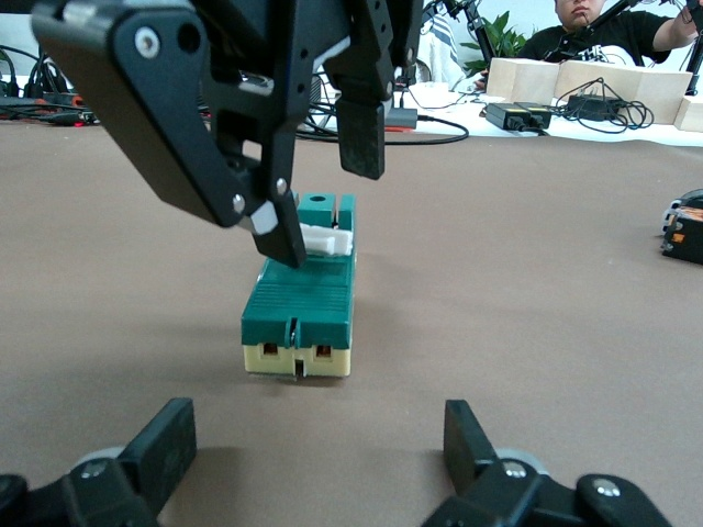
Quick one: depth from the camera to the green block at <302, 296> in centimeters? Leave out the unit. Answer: 17.9
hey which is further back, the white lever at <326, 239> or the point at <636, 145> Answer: point at <636, 145>
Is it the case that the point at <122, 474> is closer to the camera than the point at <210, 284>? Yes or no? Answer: Yes.
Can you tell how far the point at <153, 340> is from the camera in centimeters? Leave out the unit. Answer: 19.8
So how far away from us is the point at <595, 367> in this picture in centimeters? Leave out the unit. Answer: 18.9
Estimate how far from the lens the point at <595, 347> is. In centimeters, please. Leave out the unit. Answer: 20.1
